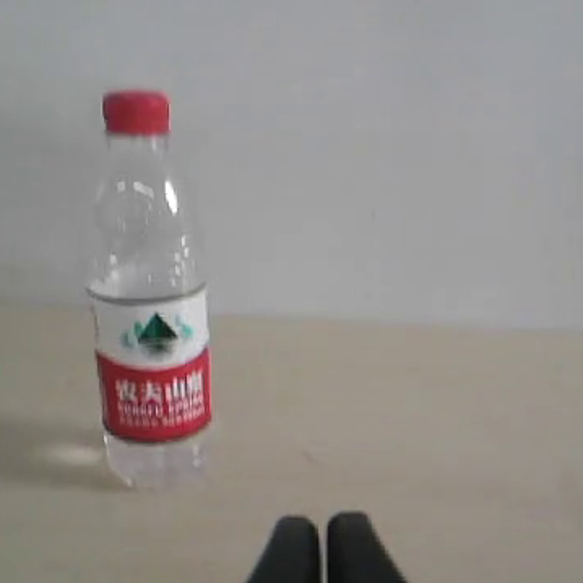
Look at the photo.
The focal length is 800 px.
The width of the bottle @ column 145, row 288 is 6.0 cm.
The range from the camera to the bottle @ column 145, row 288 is 43.0 cm.
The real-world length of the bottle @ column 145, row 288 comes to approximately 21.9 cm.
